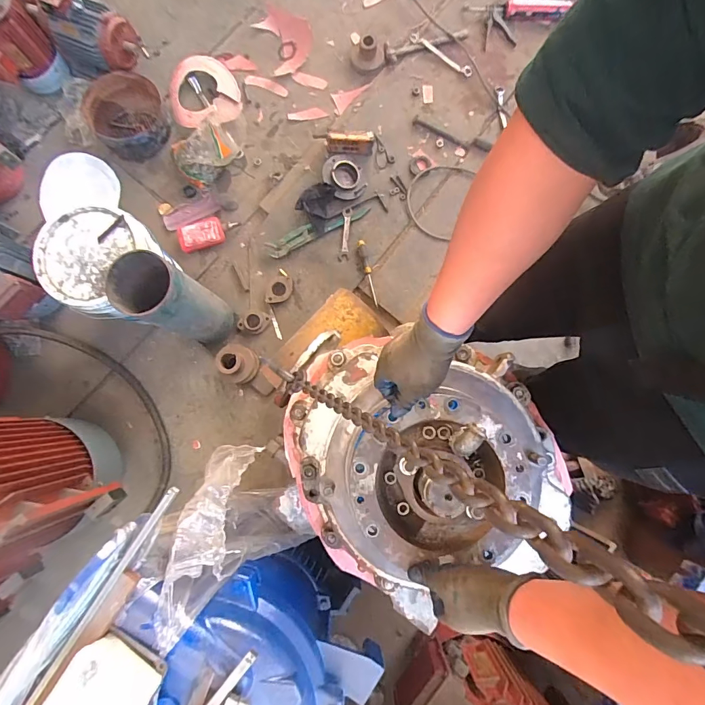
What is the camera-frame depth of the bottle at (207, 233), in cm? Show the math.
Edges: (178, 242), (239, 224)
Actual size parallel to the image plane ~ 21.4 cm
Apparent size = sqrt((239 - 178)**2 + (242 - 224)**2) = 64 px
Focal length ~ 400 px
Distance from the camera = focal length * actual size / apparent size = 400 * 21.4 / 64 = 133.8 cm
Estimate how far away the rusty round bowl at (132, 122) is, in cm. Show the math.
Edges: (127, 72), (128, 161)
Actual size parallel to the image plane ~ 30.2 cm
Apparent size = sqrt((128 - 127)**2 + (161 - 72)**2) = 89 px
Distance from the camera = focal length * actual size / apparent size = 400 * 30.2 / 89 = 135.7 cm
